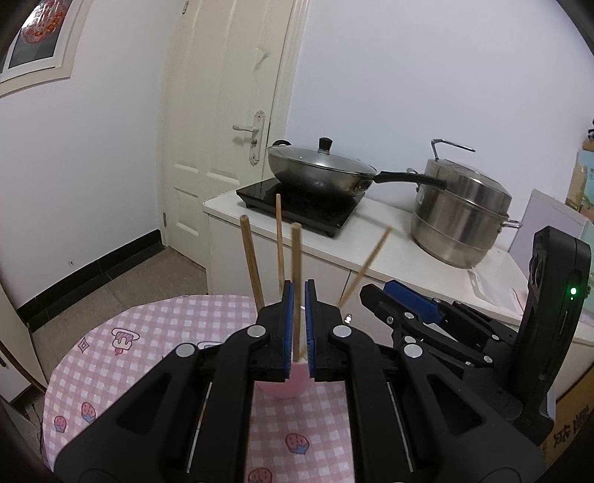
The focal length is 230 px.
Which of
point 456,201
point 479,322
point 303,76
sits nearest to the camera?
point 479,322

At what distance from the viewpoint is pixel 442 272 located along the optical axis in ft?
1.503

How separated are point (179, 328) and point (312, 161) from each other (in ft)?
1.655

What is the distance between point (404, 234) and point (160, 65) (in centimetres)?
167.6

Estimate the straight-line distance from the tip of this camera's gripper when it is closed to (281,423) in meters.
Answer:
0.214

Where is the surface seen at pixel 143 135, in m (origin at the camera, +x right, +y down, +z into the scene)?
(-1.019, -0.618, 1.160)

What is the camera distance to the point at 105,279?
3.626 feet

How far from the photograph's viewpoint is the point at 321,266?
18.63 inches

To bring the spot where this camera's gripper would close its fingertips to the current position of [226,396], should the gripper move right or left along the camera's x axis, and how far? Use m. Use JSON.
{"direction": "left", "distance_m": 0.019}

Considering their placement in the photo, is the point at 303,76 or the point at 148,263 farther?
the point at 148,263

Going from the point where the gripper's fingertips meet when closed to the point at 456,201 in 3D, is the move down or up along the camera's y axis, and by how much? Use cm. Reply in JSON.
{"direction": "up", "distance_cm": 10.0}

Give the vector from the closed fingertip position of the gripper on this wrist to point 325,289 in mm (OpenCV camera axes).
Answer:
(58, 98, 360)

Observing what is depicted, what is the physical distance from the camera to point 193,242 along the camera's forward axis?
1433 mm

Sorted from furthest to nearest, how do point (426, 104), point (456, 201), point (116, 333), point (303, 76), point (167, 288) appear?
point (167, 288)
point (303, 76)
point (426, 104)
point (456, 201)
point (116, 333)

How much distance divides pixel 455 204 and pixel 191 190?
4.320 ft

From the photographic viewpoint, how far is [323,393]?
9.90 inches

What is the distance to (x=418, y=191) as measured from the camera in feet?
1.844

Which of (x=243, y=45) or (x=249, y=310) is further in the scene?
(x=243, y=45)

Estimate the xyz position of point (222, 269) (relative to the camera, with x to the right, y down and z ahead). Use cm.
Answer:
(-21.3, 11.0, 60.7)

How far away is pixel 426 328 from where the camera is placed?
105 mm

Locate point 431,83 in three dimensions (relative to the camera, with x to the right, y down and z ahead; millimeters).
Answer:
(481, -529, 607)

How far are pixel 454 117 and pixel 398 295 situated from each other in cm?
80.2

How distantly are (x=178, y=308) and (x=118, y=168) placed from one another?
1.306 m

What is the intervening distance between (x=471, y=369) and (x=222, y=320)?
0.348 metres

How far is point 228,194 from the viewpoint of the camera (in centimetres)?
64.9

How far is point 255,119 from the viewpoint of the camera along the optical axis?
93.1 centimetres

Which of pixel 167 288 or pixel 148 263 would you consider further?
pixel 148 263
